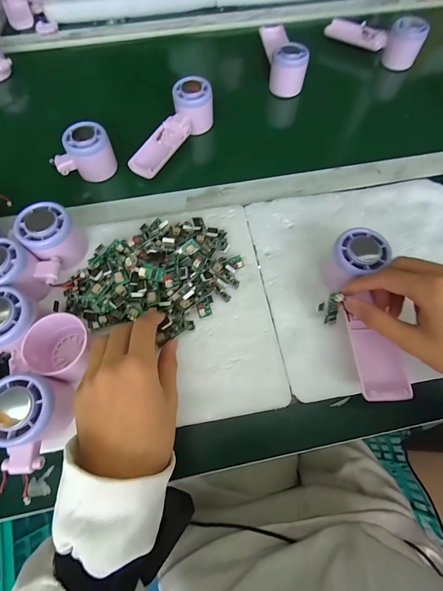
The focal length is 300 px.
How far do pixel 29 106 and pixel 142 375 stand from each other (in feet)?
2.01

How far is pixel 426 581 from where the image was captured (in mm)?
233

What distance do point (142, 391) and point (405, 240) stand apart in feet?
1.17

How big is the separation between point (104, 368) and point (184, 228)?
7.53 inches

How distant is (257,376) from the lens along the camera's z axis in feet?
1.00

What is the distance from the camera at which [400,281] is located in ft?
0.84

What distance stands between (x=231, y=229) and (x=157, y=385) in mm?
218

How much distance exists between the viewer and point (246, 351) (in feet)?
1.03

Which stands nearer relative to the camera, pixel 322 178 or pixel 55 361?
pixel 55 361

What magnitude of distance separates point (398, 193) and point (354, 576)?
412 mm

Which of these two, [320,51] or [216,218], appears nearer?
[216,218]

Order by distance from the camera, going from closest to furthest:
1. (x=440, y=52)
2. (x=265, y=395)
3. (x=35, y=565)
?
(x=35, y=565), (x=265, y=395), (x=440, y=52)

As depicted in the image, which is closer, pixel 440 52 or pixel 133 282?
pixel 133 282

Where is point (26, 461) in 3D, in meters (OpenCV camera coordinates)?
(-0.159, 0.136, 0.245)

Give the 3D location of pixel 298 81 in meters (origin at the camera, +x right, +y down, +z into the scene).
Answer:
(0.125, -0.346, 0.484)

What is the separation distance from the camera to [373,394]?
0.27m

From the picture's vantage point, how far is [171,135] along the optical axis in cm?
43.0

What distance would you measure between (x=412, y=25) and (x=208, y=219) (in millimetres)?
474

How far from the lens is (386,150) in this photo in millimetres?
966

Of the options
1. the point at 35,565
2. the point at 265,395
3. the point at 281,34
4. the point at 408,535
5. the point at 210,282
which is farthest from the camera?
the point at 281,34

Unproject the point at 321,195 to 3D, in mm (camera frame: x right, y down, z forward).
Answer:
(133, -133, 398)

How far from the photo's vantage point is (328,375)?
0.30 meters

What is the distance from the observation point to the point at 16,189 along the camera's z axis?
1.943ft
